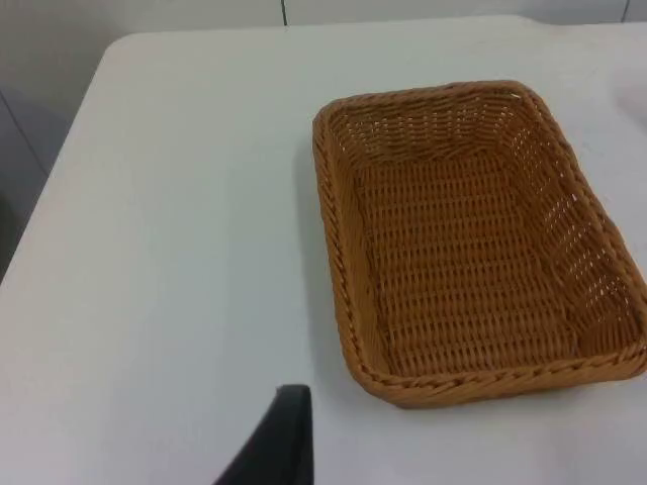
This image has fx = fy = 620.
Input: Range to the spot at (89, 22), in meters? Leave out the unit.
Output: 0.742
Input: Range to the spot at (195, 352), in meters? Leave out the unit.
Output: 0.453
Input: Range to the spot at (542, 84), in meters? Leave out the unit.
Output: 0.650
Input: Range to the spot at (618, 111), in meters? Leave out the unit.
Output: 0.613
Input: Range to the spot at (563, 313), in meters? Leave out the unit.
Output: 0.454
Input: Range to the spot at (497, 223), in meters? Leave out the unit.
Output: 0.518
